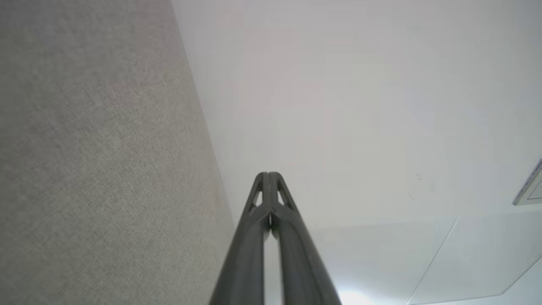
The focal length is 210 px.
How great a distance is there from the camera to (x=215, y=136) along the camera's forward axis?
640 millimetres

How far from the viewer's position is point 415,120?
1.747 feet

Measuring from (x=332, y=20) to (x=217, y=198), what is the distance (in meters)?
0.446

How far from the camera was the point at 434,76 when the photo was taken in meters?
0.469

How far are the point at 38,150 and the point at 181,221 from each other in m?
0.179

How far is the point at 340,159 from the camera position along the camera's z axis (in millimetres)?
625

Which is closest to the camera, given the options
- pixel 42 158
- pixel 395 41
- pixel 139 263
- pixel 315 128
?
pixel 42 158

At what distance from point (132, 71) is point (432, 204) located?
0.864 metres

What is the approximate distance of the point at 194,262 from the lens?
29.6 cm

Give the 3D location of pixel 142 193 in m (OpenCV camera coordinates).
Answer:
(-0.126, 0.048, 0.204)

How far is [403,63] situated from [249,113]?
387mm

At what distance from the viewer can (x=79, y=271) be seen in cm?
14.0

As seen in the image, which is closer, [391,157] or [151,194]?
[151,194]

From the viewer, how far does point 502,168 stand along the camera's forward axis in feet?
1.897

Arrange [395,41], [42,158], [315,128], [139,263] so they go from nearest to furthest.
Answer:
[42,158]
[139,263]
[395,41]
[315,128]

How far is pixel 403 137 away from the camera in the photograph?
56.0 cm

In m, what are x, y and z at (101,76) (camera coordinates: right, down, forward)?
(-0.138, -0.056, 0.168)

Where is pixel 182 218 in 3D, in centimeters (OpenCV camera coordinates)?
(-11.4, 9.7, 27.2)

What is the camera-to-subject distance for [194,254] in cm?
29.5

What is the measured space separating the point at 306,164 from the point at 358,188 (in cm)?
19.4

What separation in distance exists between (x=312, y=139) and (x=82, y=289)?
1.763ft

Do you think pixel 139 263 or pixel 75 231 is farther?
pixel 139 263

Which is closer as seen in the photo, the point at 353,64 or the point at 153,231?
the point at 153,231
